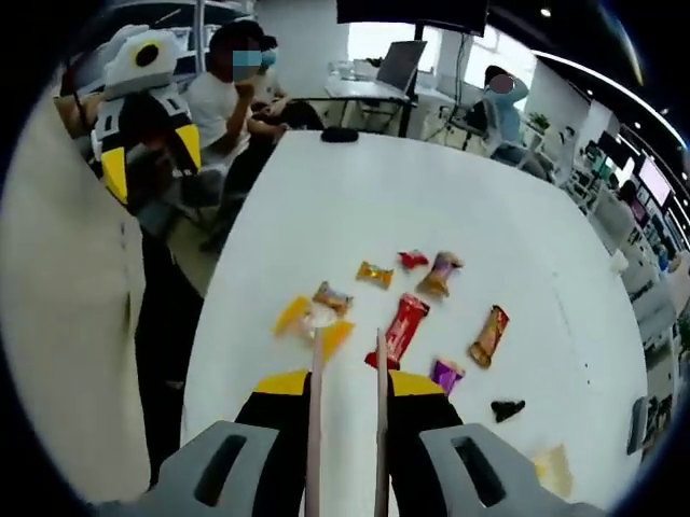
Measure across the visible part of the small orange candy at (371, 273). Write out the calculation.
Real size: about 4.3 cm
Endpoints: (359, 269), (392, 280)
Apparent size = sqrt((392 - 359)^2 + (280 - 269)^2) = 35 px
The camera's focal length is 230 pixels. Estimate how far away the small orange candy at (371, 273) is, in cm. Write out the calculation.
Distance = focal length * real size / apparent size = 230 * 4.3 / 35 = 28.3 cm
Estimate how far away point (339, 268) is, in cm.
29.0
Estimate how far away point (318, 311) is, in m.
0.24
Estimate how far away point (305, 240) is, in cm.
31.4
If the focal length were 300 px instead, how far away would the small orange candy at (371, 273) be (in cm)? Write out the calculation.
Distance = focal length * real size / apparent size = 300 * 4.3 / 35 = 36.9 cm
